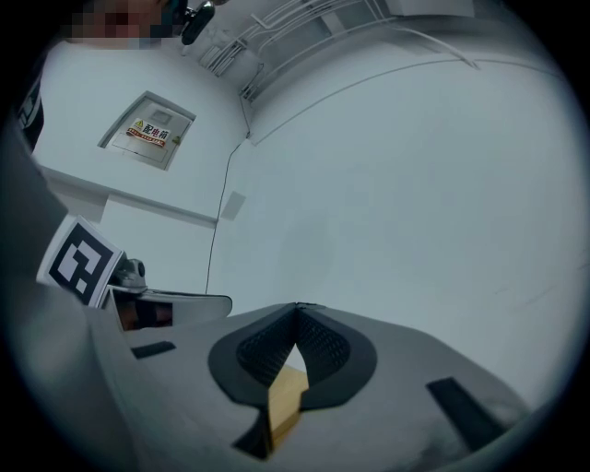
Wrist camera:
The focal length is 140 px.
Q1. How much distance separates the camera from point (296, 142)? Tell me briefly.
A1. Maybe 0.659 m.

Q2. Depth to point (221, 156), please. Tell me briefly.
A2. Close to 0.841 m.

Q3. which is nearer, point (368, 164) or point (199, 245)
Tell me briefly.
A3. Point (368, 164), I think.

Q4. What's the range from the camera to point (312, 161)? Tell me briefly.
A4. Point (312, 161) sits about 0.568 m away.

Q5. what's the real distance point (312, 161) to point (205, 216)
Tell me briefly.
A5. Estimated: 0.672 m.

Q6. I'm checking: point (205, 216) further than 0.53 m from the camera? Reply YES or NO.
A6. YES

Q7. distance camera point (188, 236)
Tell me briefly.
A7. 0.697 m or so.

